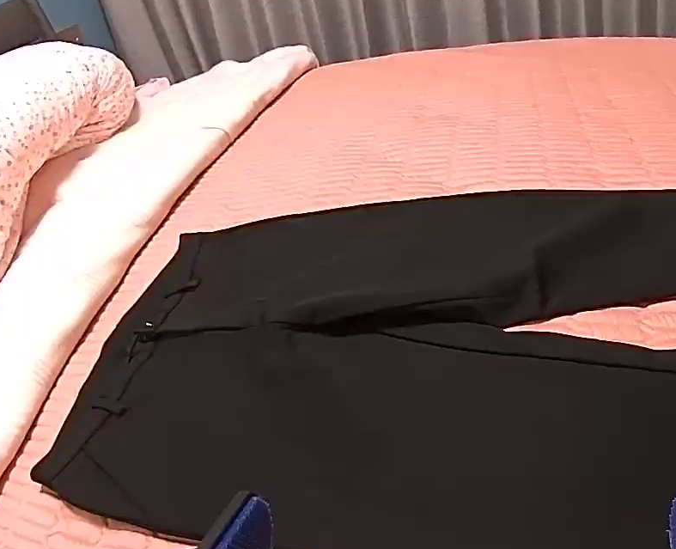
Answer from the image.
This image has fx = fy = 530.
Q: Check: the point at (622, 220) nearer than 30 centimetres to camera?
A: Nope
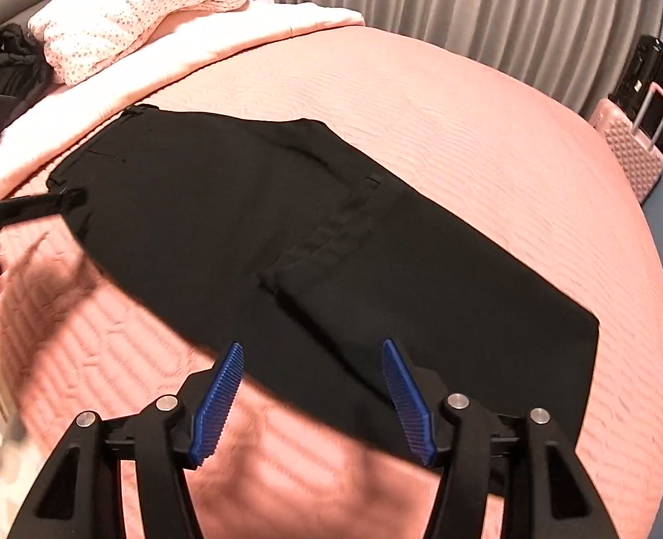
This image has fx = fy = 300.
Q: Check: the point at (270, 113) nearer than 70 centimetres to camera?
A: Yep
